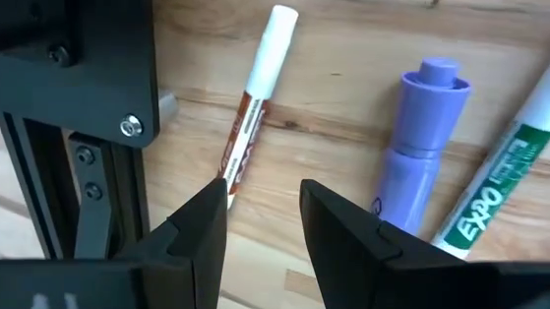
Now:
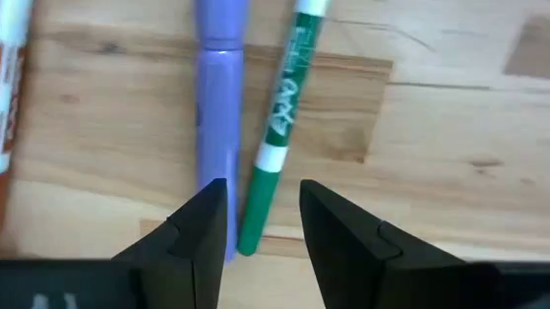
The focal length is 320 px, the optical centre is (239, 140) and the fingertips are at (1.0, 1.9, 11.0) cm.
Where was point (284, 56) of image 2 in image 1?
[491, 162]
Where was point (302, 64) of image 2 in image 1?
[514, 177]
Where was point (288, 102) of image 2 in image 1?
[486, 211]
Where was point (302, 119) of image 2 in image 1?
[492, 218]
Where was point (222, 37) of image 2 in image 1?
[423, 148]
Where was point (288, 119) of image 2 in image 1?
[481, 226]
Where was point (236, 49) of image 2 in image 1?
[434, 158]
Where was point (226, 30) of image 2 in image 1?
[429, 142]
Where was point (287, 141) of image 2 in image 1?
[472, 244]
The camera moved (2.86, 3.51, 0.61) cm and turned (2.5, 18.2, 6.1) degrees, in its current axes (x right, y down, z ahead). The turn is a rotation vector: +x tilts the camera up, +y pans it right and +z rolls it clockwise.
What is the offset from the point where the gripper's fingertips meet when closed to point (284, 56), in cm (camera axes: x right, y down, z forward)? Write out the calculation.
Same point in image 1: (491, 162)
Lens distortion: small
With the camera's turn undone = (491, 162) rotated by (-2.5, -18.2, -6.1) degrees = (357, 154)
Disparity in y = 154 - 56 = 98 px
Pixels from centre = 154 - 140 = 14 px
Depth = (focal length * move down - pixels from centre * move ahead) / disparity = (320 * 3.51 - 14 * 0.61) / 98 = (1123.2 - 8.54) / 98 = 1114.66 / 98 = 11.4 cm
Right of the camera = (x - centre x) * depth / focal length = (284 - 239) * 11.4 / 320 = 1.6 cm
Down from the camera = (y - centre y) * depth / focal length = (56 - 140) * 11.4 / 320 = -3.0 cm
Offset = (right, down, depth) - fingertips = (1.6, -3.0, 11.4) - (1.0, 1.9, 11.0) = (0.6, -4.9, 0.4) cm
Between the fingers? no
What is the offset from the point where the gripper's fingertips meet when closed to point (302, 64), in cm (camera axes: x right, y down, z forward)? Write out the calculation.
Same point in image 1: (514, 177)
Lens distortion: small
With the camera's turn undone = (514, 177) rotated by (-2.5, -18.2, -6.1) degrees = (375, 164)
Disparity in y = 164 - 64 = 100 px
Pixels from centre = 164 - 140 = 24 px
Depth = (focal length * move down - pixels from centre * move ahead) / disparity = (320 * 3.51 - 24 * 0.61) / 100 = (1123.2 - 14.64) / 100 = 1108.56 / 100 = 11.1 cm
Right of the camera = (x - centre x) * depth / focal length = (302 - 239) * 11.1 / 320 = 2.2 cm
Down from the camera = (y - centre y) * depth / focal length = (64 - 140) * 11.1 / 320 = -2.6 cm
Offset = (right, down, depth) - fingertips = (2.2, -2.6, 11.1) - (1.0, 1.9, 11.0) = (1.2, -4.5, 0.1) cm
Between the fingers? no
